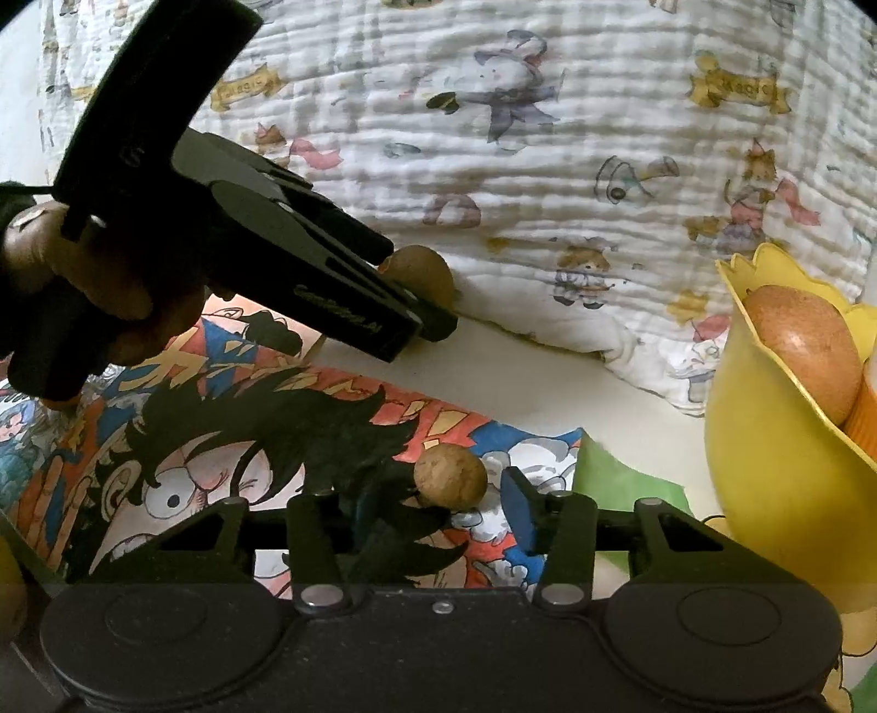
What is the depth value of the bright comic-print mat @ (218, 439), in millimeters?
178mm

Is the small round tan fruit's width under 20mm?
nope

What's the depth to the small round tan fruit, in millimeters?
155mm

